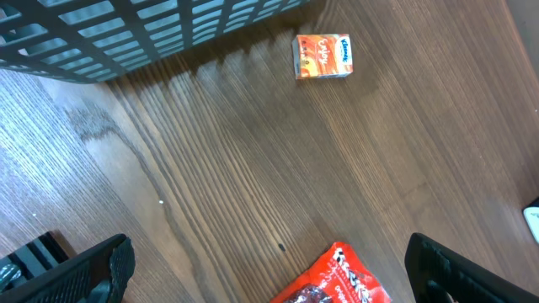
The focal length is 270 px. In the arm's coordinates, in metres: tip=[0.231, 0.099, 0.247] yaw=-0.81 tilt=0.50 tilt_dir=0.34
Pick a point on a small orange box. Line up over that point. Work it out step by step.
Small orange box: pixel (321, 57)
Going straight down, the gripper lands at: (223, 178)
Offset right in the image: about 0.118 m
Offset up in the image: about 0.154 m
Image right, in the arm's axes = (cos(yaw), sin(yaw)) = (cos(-0.81), sin(-0.81)) = (0.689, -0.724)
Image up, in the arm's axes = (-sin(yaw), cos(yaw)) = (0.724, 0.689)
Move = offset right * image right + offset up * image up = 0.118 * (0.689, -0.724) + 0.154 * (0.724, 0.689) = (0.193, 0.021) m
Goal = tip + move = (0.231, 0.099) + (0.193, 0.021) = (0.424, 0.120) m
Length of the move = sqrt(0.193^2 + 0.021^2) = 0.194 m
Lined up before moving (within 0.02 m)? 0.194 >= 0.02, so no
